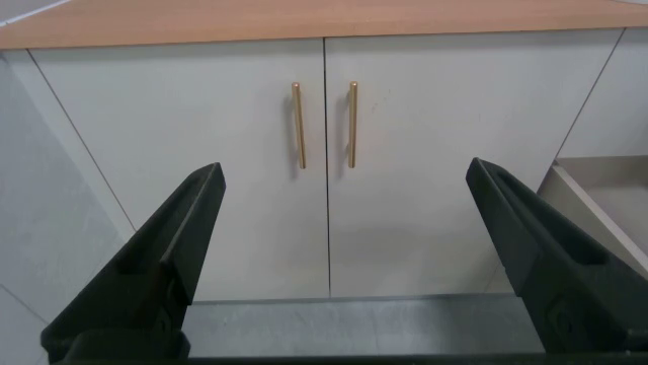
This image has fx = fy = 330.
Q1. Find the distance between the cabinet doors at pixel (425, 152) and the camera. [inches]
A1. roughly 21.0 inches

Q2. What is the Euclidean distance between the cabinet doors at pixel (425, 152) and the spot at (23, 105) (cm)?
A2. roughly 60.0 centimetres

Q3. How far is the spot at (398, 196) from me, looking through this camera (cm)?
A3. roughly 59.7 centimetres

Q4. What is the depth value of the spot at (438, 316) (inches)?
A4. roughly 35.2 inches

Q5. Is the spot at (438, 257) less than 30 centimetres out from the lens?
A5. no

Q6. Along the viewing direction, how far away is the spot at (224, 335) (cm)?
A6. roughly 86.3 centimetres

